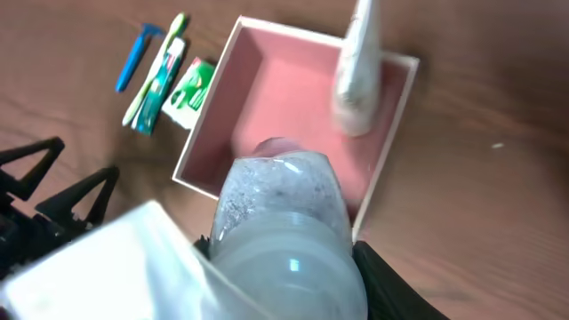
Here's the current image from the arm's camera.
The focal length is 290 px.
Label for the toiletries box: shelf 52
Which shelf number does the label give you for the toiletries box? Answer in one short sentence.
The toiletries box should go on shelf 52.
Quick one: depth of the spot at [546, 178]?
About 30.4 cm
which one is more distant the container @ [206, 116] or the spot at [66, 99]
The spot at [66, 99]
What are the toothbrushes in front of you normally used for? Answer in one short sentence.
They are normally used for cleaning teeth.
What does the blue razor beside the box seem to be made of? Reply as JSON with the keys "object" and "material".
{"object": "blue razor", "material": "plastic"}
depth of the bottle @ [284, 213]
About 8.3 cm
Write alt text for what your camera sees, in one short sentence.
A robot's view of an open box on a brown surface, with toiletries lying beside it.
